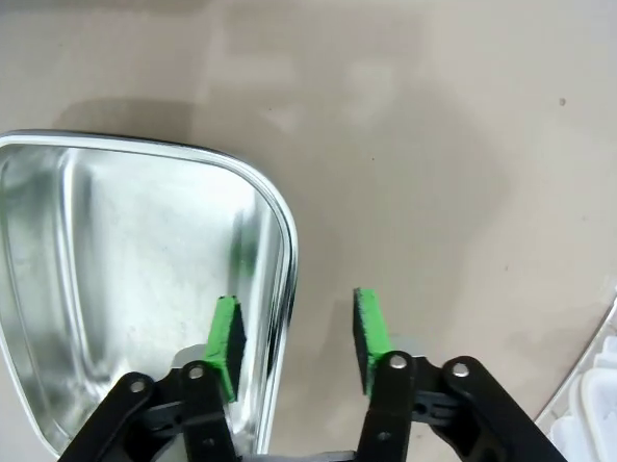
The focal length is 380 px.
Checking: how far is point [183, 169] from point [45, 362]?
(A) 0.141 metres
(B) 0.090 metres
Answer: A
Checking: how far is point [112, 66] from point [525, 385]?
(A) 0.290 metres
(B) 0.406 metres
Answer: A
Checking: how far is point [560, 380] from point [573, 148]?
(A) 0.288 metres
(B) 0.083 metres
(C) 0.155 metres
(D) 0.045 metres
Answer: C
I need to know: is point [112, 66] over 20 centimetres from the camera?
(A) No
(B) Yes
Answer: A
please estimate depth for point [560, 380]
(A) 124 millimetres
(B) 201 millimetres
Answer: B
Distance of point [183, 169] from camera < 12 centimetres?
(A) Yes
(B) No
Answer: B
